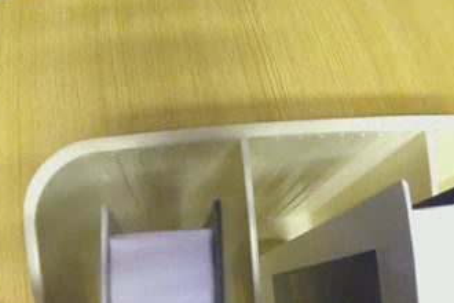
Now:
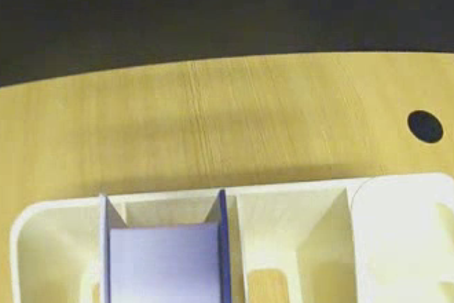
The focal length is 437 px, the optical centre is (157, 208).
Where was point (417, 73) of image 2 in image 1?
out of view
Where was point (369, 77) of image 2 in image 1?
[446, 2]
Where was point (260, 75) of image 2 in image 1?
out of view
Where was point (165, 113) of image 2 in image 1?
[212, 24]
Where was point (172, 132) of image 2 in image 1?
[224, 48]
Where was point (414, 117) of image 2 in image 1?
out of view
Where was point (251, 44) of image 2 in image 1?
out of view
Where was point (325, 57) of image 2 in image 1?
out of view
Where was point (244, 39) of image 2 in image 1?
out of view
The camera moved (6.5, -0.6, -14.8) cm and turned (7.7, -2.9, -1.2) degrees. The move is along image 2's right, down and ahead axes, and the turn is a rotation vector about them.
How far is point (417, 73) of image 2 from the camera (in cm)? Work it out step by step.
Match in image 1: out of view, so can't triangulate
Depth ≈ 54.6 cm
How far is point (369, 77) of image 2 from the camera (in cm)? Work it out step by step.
Match in image 1: (446, 2)
Lens distortion: too large to triangulate
Depth ≈ 54.8 cm
